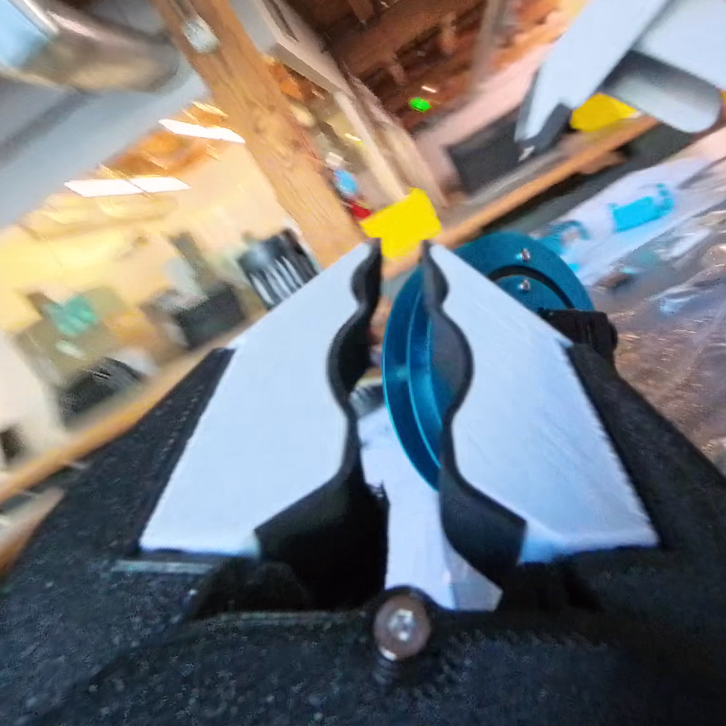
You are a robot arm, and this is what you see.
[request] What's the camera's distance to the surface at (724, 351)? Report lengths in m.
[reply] About 0.246 m.
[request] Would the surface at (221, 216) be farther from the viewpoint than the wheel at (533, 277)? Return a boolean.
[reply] True
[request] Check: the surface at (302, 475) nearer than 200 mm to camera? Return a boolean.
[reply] True
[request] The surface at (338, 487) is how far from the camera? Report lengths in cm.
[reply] About 7.3 cm.
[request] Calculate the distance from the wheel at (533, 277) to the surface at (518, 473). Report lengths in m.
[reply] About 0.172 m.
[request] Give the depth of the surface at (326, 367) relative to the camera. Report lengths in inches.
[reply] About 3.6 in.
